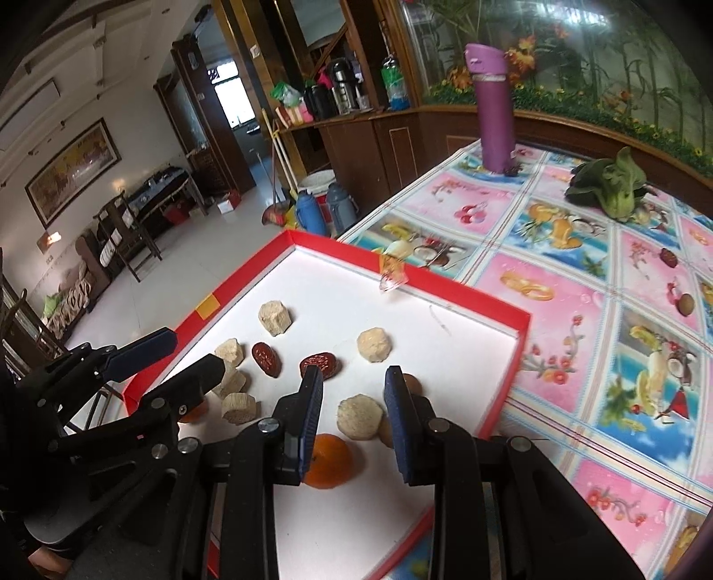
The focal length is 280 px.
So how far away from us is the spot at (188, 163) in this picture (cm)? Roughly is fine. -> Approx. 362cm.
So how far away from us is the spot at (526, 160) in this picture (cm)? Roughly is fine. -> Approx. 38cm.
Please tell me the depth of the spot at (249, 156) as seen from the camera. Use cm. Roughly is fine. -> Approx. 355cm.
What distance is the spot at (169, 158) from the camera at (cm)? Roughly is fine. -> Approx. 335cm.
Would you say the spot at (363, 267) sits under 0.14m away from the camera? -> No.
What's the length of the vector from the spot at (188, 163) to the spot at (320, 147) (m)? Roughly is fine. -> Approx. 3.33m.
